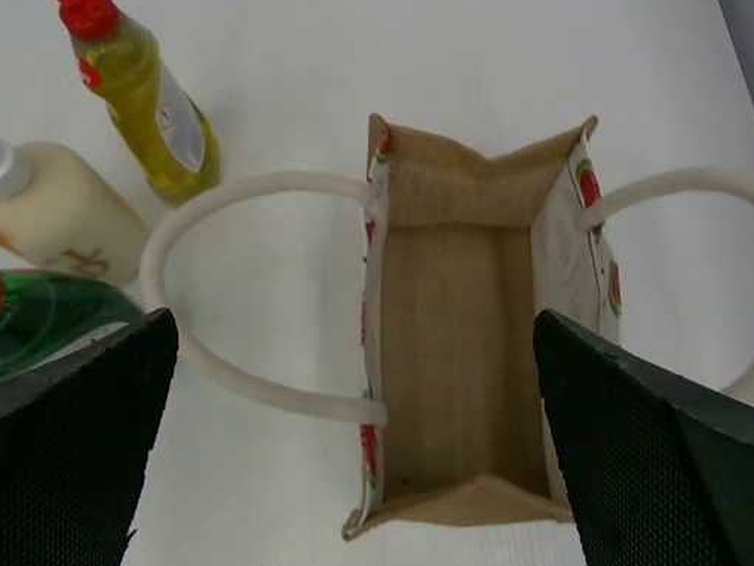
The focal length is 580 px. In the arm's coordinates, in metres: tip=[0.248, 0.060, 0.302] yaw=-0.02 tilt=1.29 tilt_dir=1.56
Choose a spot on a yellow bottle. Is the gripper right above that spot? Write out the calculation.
Yellow bottle: at (166, 131)
Where the gripper would land: (368, 398)
Offset right in the picture ≈ -0.139 m
Offset up in the picture ≈ 0.185 m
Picture right, in the arm's axes = (cos(yaw), sin(yaw)) = (cos(-0.02), sin(-0.02)) = (1.000, -0.020)
Picture up, in the arm's axes = (-sin(yaw), cos(yaw)) = (0.020, 1.000)
Move = offset right * picture right + offset up * picture up = -0.139 * (1.000, -0.020) + 0.185 * (0.020, 1.000) = (-0.135, 0.188) m
Target = tip + move = (0.248, 0.060) + (-0.135, 0.188) = (0.113, 0.248) m
Distance to move = sqrt((-0.135)^2 + 0.188^2) = 0.231 m
Lined up (within 0.02 m)? 0.231 >= 0.02, so no
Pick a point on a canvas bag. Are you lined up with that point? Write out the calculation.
Canvas bag: at (480, 242)
Where the gripper would land: (368, 398)
Offset right in the picture ≈ 0.084 m
Offset up in the picture ≈ 0.139 m
Picture right, in the arm's axes = (cos(yaw), sin(yaw)) = (cos(-0.02), sin(-0.02)) = (1.000, -0.020)
Picture up, in the arm's axes = (-sin(yaw), cos(yaw)) = (0.020, 1.000)
Move = offset right * picture right + offset up * picture up = 0.084 * (1.000, -0.020) + 0.139 * (0.020, 1.000) = (0.087, 0.137) m
Target = tip + move = (0.248, 0.060) + (0.087, 0.137) = (0.335, 0.197) m
Distance to move = sqrt(0.087^2 + 0.137^2) = 0.162 m
Lined up (within 0.02 m)? 0.162 >= 0.02, so no
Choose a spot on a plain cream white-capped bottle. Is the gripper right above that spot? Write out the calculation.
Plain cream white-capped bottle: at (42, 202)
Where the gripper would land: (368, 398)
Offset right in the picture ≈ -0.199 m
Offset up in the picture ≈ 0.120 m
Picture right, in the arm's axes = (cos(yaw), sin(yaw)) = (cos(-0.02), sin(-0.02)) = (1.000, -0.020)
Picture up, in the arm's axes = (-sin(yaw), cos(yaw)) = (0.020, 1.000)
Move = offset right * picture right + offset up * picture up = -0.199 * (1.000, -0.020) + 0.120 * (0.020, 1.000) = (-0.197, 0.124) m
Target = tip + move = (0.248, 0.060) + (-0.197, 0.124) = (0.051, 0.184) m
Distance to move = sqrt((-0.197)^2 + 0.124^2) = 0.233 m
Lined up (within 0.02 m)? 0.233 >= 0.02, so no
